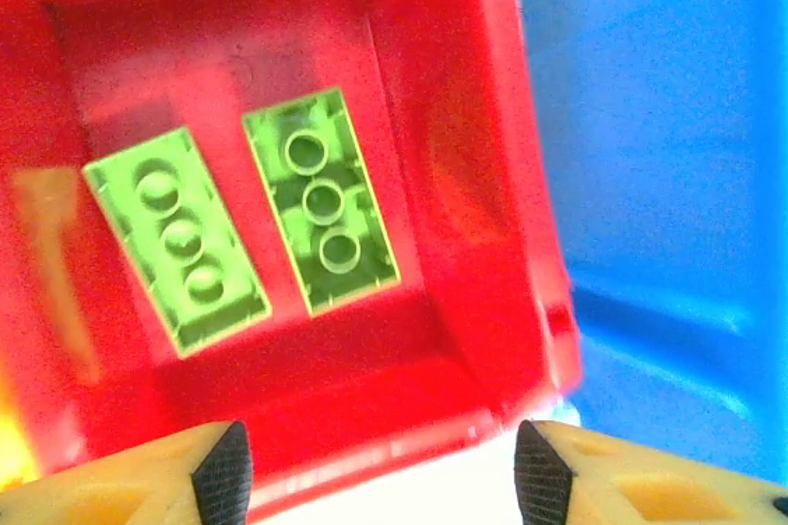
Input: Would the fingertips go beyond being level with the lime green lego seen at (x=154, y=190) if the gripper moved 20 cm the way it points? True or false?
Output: true
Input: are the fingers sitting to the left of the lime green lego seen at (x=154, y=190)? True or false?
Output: false
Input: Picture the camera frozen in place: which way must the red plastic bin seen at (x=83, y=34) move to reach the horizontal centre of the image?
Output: right
